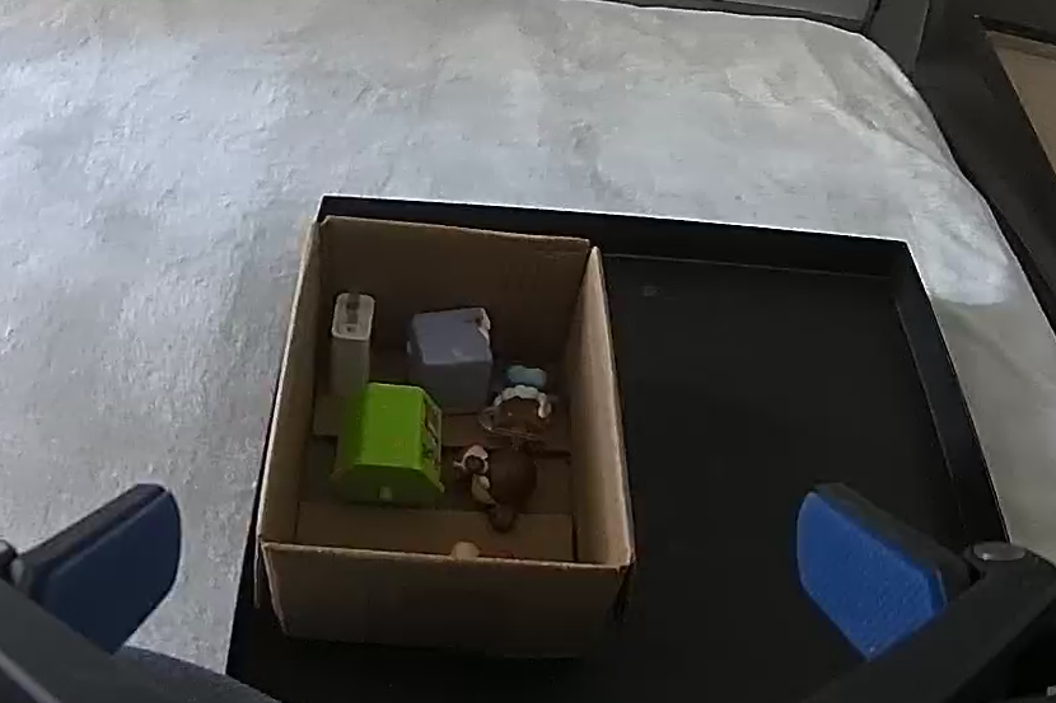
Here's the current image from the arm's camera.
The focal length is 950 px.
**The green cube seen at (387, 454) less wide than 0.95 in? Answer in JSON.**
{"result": false}

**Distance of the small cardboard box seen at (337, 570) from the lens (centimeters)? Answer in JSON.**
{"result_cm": 33.3}

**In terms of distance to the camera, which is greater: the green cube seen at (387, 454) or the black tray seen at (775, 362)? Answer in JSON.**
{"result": "black tray"}

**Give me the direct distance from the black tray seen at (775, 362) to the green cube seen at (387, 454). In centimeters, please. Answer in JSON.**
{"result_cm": 25.2}

